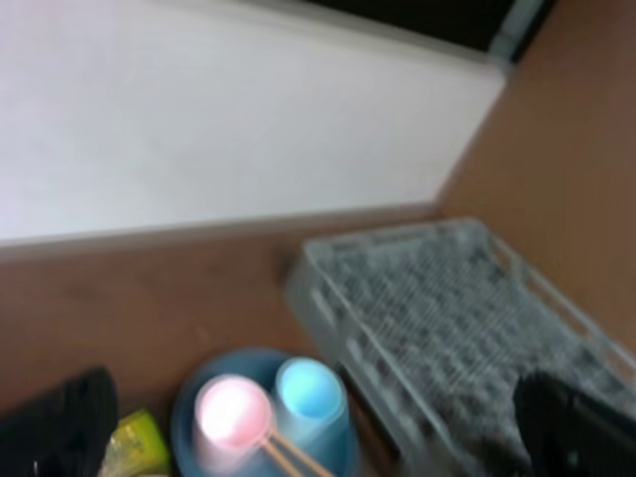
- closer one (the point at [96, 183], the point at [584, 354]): the point at [96, 183]
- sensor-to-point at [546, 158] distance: 92.3 cm
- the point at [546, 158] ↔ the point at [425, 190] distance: 28.6 cm
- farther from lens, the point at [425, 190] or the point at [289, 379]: the point at [425, 190]
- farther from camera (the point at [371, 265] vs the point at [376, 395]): the point at [371, 265]
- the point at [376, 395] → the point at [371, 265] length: 25.8 cm
